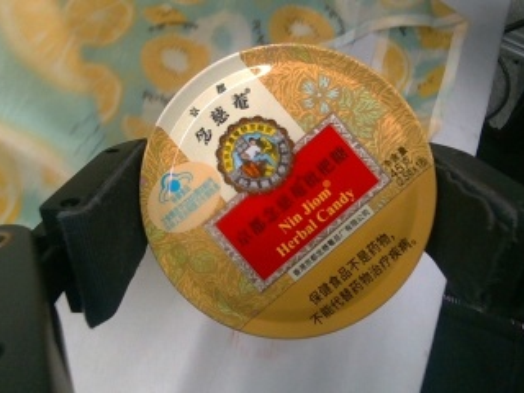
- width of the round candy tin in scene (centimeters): 6.3
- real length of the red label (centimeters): 3.3
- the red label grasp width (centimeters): 1.3
